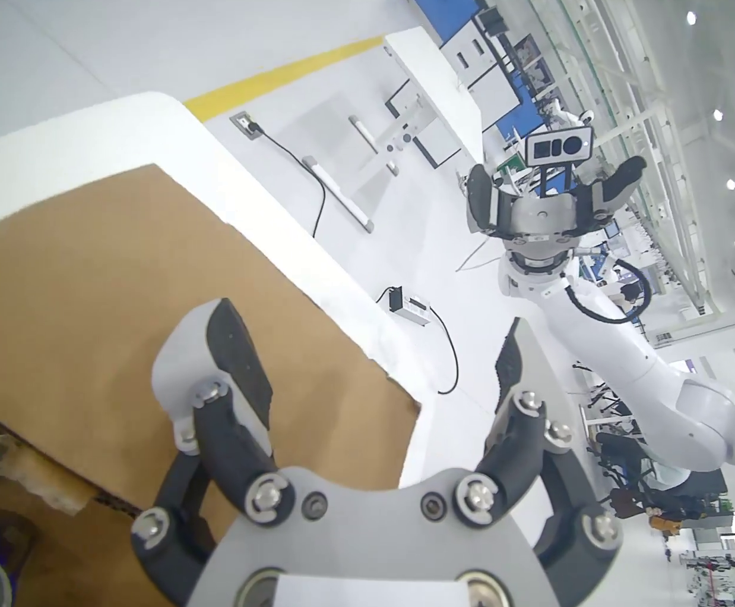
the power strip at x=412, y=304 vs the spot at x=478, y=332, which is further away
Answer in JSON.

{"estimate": "spot at x=478, y=332"}

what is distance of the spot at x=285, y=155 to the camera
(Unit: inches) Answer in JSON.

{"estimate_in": 53.6}

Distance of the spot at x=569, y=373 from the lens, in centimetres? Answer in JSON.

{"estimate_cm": 364.9}

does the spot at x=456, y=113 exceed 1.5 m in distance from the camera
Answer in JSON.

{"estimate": false}

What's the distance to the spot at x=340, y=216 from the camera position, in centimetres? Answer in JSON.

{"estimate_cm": 151.5}

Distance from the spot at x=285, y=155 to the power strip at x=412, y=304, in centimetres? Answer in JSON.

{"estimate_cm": 95.5}

